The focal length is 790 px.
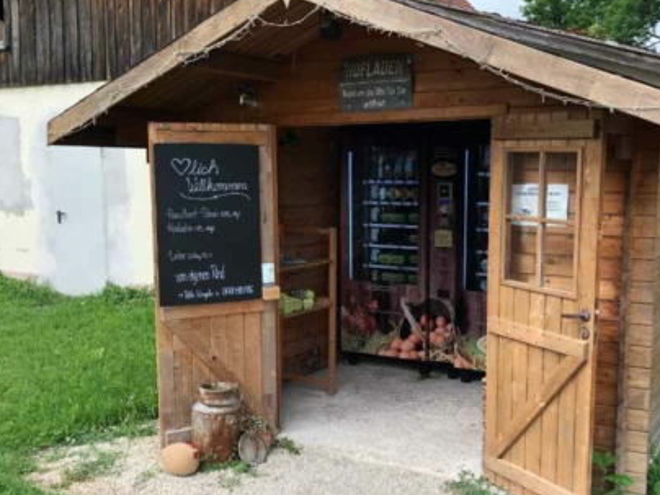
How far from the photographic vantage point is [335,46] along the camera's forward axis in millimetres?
5088

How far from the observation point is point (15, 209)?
1133 centimetres

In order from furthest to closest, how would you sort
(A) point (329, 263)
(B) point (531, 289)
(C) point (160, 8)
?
(C) point (160, 8) > (A) point (329, 263) > (B) point (531, 289)

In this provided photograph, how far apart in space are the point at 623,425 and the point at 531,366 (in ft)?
2.10

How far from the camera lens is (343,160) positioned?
6929mm

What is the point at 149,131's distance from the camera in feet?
16.2

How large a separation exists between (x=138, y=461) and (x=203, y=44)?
2.61 metres

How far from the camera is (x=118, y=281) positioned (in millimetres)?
10459

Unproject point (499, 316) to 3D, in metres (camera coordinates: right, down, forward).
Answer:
(0.95, 0.39, 4.40)

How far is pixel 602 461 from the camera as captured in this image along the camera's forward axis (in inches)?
168

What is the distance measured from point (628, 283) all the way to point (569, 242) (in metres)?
0.49

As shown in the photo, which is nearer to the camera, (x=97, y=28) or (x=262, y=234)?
(x=262, y=234)

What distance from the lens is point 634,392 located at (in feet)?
14.1

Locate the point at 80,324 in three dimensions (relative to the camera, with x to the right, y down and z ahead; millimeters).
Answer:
(-2716, 841, 8831)

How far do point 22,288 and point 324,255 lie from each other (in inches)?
232

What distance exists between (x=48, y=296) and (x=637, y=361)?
8388 millimetres

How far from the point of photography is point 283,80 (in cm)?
532

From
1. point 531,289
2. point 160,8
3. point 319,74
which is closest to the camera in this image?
point 531,289

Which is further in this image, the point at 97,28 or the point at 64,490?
the point at 97,28

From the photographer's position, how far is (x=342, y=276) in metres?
7.15

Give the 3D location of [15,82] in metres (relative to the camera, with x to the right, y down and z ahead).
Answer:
(-4.29, -2.26, 11.17)

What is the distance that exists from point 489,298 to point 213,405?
6.05 feet

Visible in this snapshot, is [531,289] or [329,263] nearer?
[531,289]
